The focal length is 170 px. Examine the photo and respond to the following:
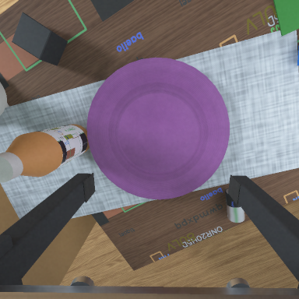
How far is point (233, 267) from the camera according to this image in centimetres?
123.1

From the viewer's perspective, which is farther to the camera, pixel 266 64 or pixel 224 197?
pixel 224 197

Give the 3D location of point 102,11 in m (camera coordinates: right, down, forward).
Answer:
(-0.075, -0.224, 0.283)

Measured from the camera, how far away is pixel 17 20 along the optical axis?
0.981ft

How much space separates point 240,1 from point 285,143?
10.08 inches

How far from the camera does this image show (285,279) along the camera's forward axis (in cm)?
122.0

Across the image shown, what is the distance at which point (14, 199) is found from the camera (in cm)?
38.6

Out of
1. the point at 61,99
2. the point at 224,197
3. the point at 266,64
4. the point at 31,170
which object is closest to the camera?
the point at 31,170

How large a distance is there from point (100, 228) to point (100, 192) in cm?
101.8

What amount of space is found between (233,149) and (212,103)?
9.9cm

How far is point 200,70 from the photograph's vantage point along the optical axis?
288 mm

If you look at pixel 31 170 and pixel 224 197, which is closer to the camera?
pixel 31 170

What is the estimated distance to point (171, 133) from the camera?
31.6cm

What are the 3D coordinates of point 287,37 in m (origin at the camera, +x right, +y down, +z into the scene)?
(0.228, -0.184, 0.263)

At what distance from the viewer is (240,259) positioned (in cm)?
120.6

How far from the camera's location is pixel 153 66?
0.282 meters

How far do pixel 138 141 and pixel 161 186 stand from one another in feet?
0.330

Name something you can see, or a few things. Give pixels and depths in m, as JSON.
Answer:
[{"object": "cube", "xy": [39, 40], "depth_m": 0.262}, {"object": "bottle", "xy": [37, 153], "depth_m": 0.215}, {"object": "tile", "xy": [294, 14], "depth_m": 0.252}, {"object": "plate", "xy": [158, 128], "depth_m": 0.316}, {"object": "battery", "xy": [233, 210], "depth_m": 0.318}]
